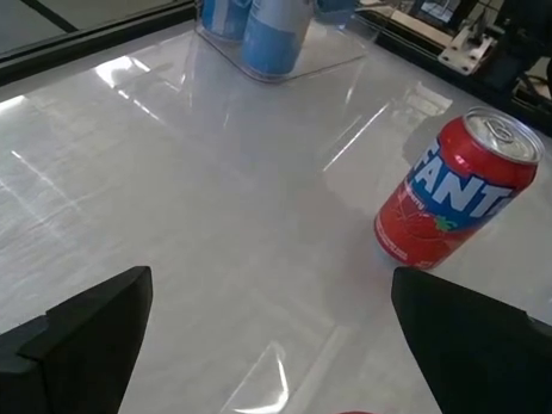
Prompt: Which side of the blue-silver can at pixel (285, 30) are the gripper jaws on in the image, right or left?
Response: left

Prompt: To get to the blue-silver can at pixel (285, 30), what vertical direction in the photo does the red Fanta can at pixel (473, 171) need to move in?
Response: up

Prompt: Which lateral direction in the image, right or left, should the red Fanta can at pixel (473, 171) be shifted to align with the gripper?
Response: left

